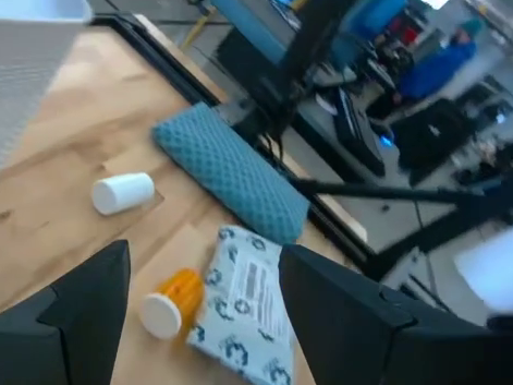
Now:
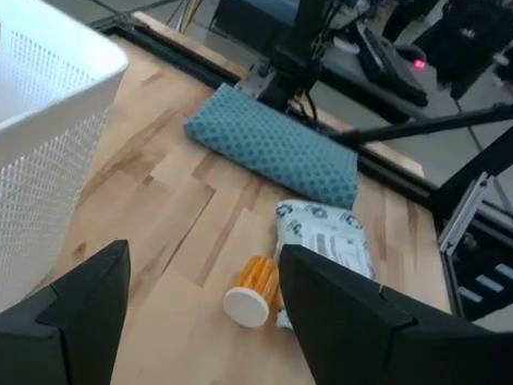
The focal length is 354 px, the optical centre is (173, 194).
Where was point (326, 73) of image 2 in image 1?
[301, 123]
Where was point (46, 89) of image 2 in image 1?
hidden
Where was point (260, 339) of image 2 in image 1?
[166, 351]
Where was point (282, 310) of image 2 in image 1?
[195, 327]
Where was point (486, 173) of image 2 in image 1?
[418, 249]
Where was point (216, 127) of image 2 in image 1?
[182, 138]
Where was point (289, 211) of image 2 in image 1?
[230, 235]
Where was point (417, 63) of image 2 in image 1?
[385, 141]
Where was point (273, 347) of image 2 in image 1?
[178, 363]
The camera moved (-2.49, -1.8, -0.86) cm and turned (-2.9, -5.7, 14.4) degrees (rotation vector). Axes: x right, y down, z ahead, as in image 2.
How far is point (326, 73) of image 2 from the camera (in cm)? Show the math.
Match in image 1: (301, 123)
Lens distortion: small
With the camera's turn undone = (301, 123) rotated by (2.9, 5.7, -14.4) degrees = (319, 65)
Disparity in y = 65 - 73 = -8 px, too small to triangulate
Estimated depth ≈ 93.8 cm
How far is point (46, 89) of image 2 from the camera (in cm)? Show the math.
Match in image 1: hidden, so can't triangulate
Estimated depth ≈ 25.4 cm
